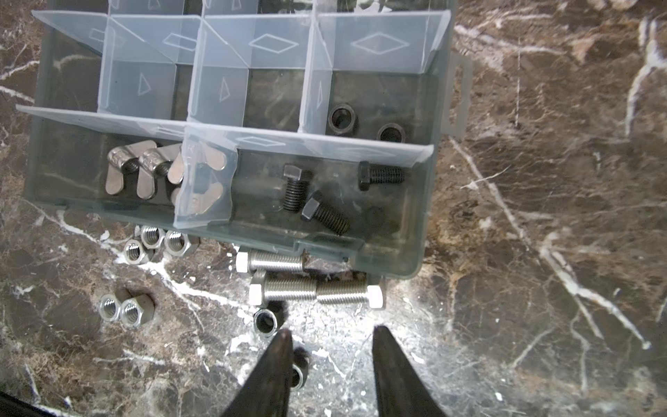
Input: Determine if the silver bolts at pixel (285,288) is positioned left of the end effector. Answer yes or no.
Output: yes
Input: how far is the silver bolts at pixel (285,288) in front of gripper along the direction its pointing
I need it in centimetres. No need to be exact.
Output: 7 cm
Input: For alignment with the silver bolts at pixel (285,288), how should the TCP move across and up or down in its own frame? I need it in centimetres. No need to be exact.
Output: left 3 cm, then down 4 cm
